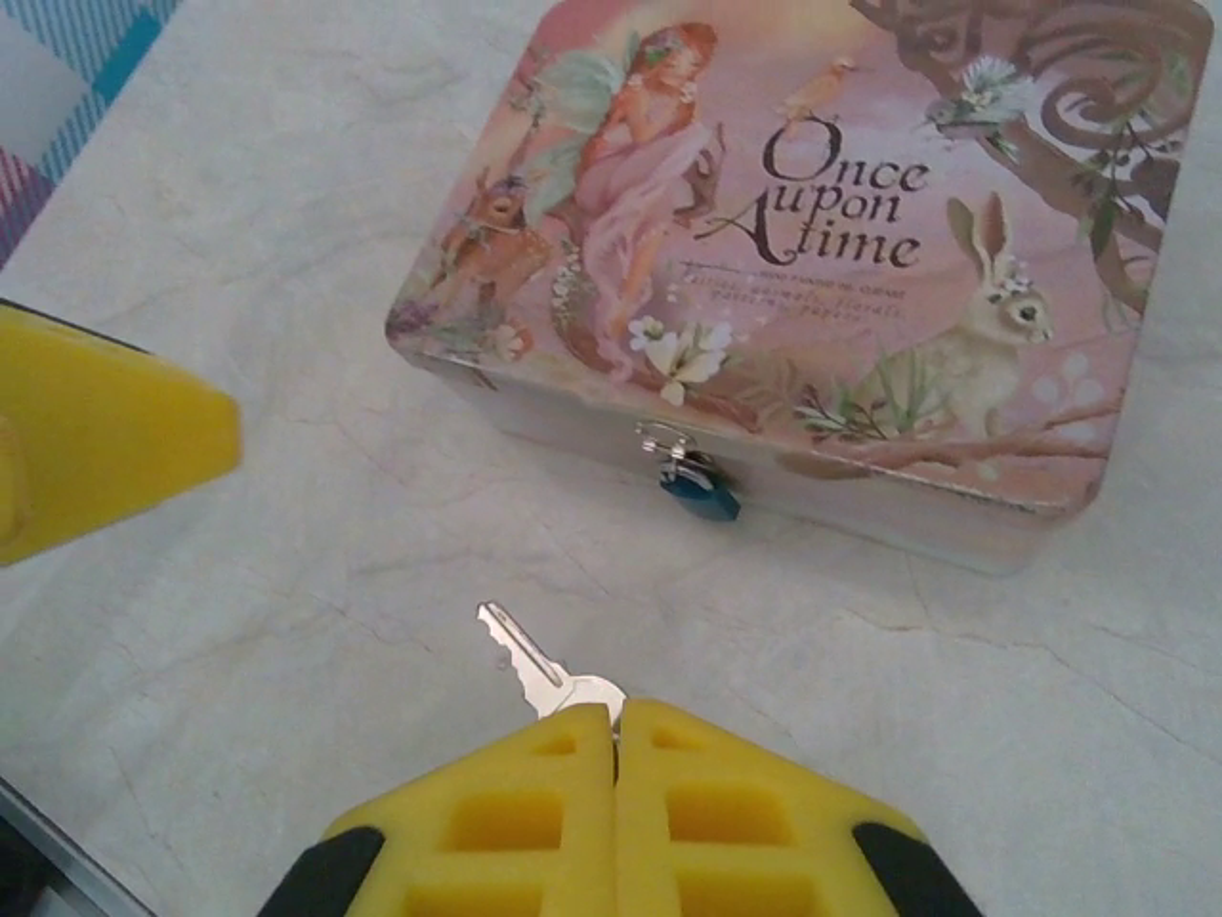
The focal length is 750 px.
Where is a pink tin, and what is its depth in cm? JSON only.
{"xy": [802, 249], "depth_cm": 24.5}
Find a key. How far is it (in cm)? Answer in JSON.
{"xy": [541, 667], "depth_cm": 31.3}
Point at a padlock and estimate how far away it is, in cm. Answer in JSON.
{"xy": [697, 488], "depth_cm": 27.7}
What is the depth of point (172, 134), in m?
0.543
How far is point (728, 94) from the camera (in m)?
0.278
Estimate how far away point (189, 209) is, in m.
0.504
